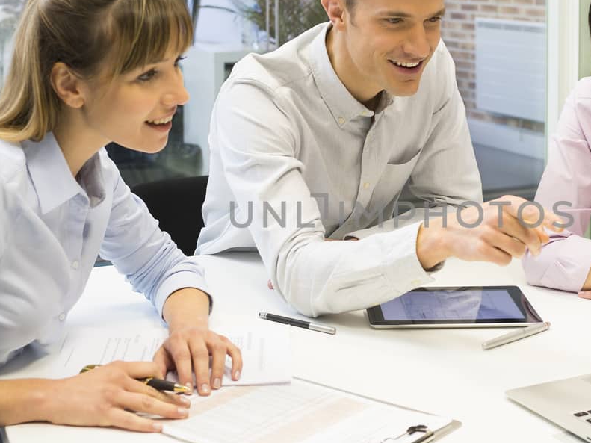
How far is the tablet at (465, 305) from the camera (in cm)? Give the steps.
Edge pixels: (366, 312), (537, 312)
True size across the line of sight ≈ 29.8 cm
Size in pixels = 537 - 366 = 171 px
Focal length ≈ 1060 px
Distance from the camera = focal length × true size / size in pixels = 1060 × 29.8 / 171 = 184.7 cm
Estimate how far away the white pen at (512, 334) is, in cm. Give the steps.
Edge pixels: (481, 347), (549, 324)
True size across the line of sight ≈ 11.6 cm
Size in pixels = √((549 - 481)² + (347 - 324)²) = 72 px
Distance from the camera = focal length × true size / size in pixels = 1060 × 11.6 / 72 = 170.8 cm
